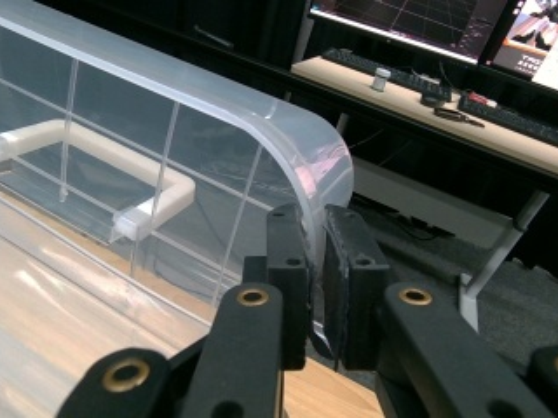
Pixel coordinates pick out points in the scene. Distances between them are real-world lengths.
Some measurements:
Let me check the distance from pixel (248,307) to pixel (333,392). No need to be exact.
That's roughly 13 in.
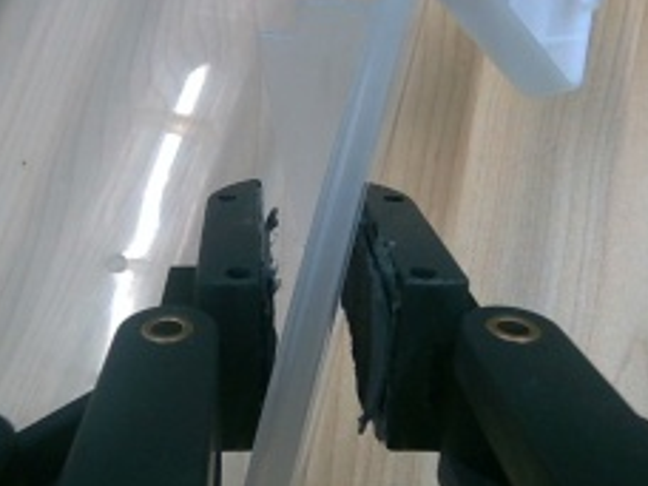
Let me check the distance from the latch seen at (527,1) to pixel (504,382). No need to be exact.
That's roughly 4 in.
